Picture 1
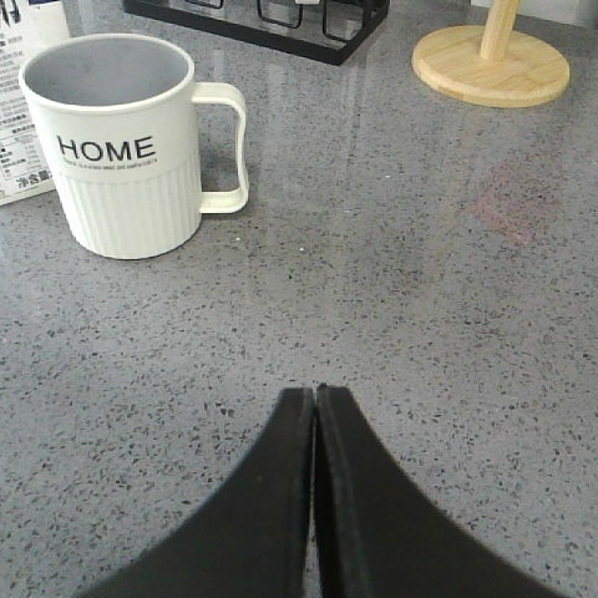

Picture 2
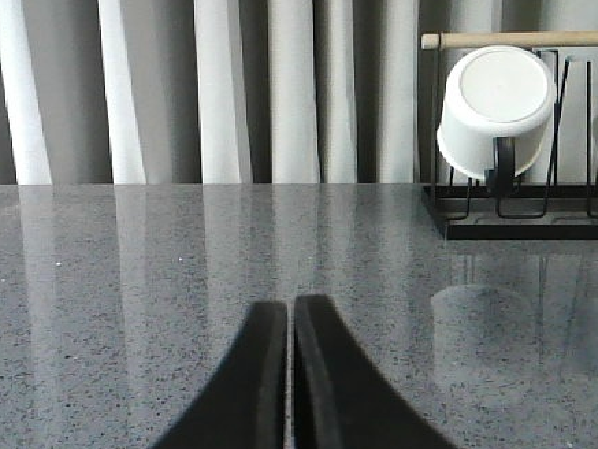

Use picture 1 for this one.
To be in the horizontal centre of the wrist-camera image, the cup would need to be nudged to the right.
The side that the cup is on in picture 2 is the right.
